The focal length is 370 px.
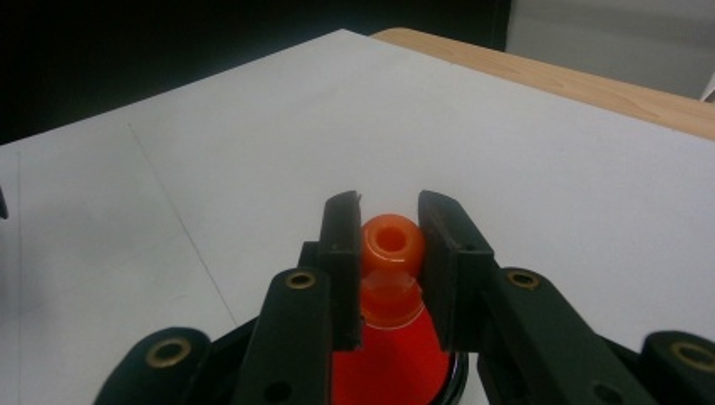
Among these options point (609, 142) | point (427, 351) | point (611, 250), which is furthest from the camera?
point (609, 142)

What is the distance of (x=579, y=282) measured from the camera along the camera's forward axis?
17.2 centimetres

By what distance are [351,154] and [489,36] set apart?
120.6cm

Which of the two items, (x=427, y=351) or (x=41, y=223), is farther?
(x=41, y=223)

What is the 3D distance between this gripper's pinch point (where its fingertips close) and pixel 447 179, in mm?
139

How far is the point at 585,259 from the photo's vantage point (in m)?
0.181

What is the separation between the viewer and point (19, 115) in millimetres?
398

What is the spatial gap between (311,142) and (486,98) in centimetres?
15.4

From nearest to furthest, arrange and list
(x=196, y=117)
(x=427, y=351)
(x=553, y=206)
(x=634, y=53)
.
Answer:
1. (x=427, y=351)
2. (x=553, y=206)
3. (x=196, y=117)
4. (x=634, y=53)

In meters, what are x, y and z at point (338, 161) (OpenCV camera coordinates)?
(-0.014, -0.030, 0.270)

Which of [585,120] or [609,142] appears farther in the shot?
[585,120]

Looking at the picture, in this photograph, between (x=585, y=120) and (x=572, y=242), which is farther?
(x=585, y=120)

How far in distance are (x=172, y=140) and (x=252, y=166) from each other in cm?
9.7

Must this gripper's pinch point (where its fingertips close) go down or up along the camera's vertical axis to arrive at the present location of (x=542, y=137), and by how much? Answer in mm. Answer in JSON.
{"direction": "up", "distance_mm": 53}

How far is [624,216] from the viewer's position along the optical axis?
0.650 ft

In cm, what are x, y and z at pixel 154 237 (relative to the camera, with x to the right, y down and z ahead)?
(-12.9, 2.2, 23.2)

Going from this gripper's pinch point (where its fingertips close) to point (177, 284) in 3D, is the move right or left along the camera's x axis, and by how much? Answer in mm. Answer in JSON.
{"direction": "left", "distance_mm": 107}

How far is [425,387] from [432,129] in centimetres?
20.1

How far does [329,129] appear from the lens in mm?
306

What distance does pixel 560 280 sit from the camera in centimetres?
17.4

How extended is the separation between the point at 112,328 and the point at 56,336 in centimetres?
2.9

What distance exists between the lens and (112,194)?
272mm

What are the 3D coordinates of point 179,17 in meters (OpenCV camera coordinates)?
(-0.239, -0.249, 0.491)

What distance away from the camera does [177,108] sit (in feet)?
1.211

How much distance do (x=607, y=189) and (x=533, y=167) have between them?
4.3 cm

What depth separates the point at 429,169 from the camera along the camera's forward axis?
0.821 ft

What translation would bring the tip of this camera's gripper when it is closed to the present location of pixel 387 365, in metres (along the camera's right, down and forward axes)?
(0.003, 0.057, 0.029)
